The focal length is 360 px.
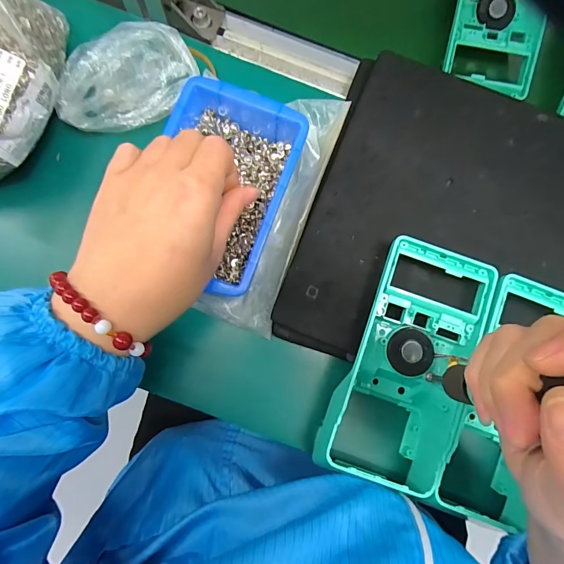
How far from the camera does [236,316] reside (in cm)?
29.4

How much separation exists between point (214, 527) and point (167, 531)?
0.038 m

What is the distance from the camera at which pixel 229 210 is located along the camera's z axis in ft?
0.811

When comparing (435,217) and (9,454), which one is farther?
(435,217)

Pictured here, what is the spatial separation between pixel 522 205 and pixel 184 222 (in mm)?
271

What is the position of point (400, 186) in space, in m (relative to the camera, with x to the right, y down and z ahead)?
(0.094, -0.076, 0.287)

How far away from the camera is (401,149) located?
0.291 meters

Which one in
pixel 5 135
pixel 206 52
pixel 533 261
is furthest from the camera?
pixel 206 52

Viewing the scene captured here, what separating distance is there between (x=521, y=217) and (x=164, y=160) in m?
0.277

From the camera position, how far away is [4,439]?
18.9 centimetres

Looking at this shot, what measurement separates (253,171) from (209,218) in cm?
11.0

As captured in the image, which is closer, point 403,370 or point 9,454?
point 9,454

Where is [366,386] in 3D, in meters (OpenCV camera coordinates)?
(0.068, 0.084, 0.289)

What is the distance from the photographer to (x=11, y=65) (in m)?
0.249

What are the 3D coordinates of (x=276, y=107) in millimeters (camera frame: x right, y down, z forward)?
(-4, -129, 266)

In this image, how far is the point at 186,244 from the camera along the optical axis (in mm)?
199

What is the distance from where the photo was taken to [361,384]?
0.288 m

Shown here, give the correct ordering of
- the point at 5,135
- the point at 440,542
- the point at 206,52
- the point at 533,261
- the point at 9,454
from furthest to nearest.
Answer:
the point at 206,52, the point at 533,261, the point at 5,135, the point at 440,542, the point at 9,454

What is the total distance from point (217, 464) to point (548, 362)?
27.6 cm

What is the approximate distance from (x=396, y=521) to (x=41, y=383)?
8.67 inches

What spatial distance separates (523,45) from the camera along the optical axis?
32.6cm

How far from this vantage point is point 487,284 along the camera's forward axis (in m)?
0.263
